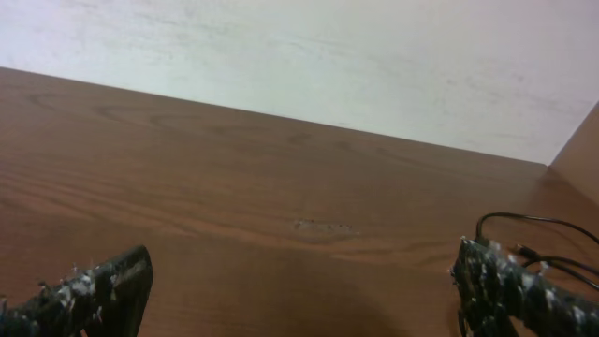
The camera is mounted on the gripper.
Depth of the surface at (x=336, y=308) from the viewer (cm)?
~27.5 centimetres
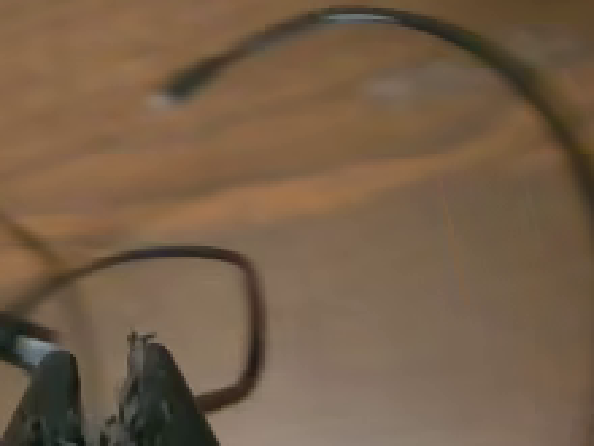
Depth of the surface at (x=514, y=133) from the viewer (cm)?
~37.0 centimetres
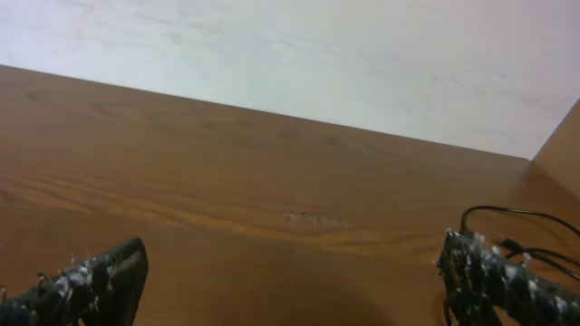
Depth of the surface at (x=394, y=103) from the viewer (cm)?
~59.5 centimetres
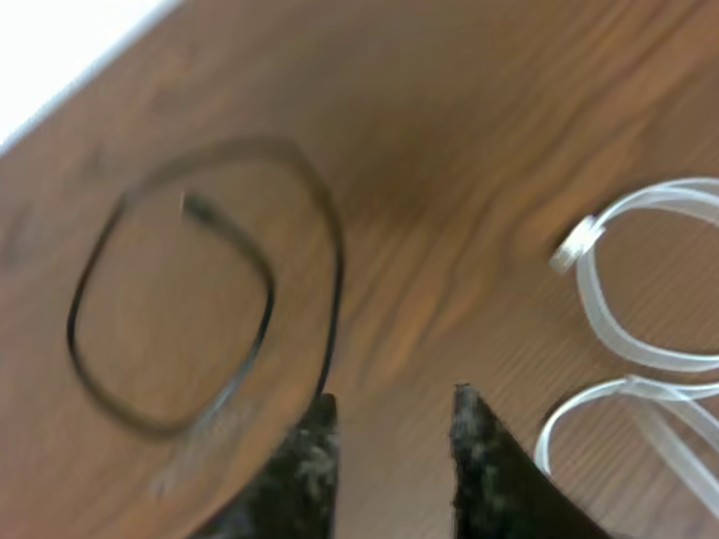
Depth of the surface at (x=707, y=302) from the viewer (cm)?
~25.8 centimetres
